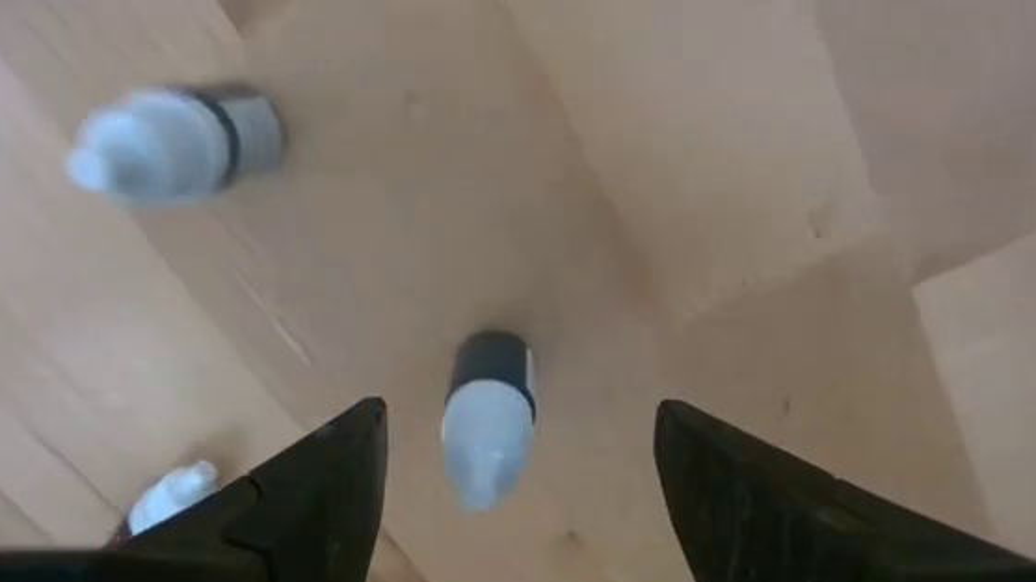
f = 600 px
The small white-capped bottle located at (186, 484) lies at a distance from the white cap located at (488, 428) of about nine centimetres.
End to end, the white cap located at (488, 428) spans about two centimetres.
Between the small white-capped bottle located at (186, 484) and the white cap located at (488, 428), the one that lies farther from the camera is the small white-capped bottle.
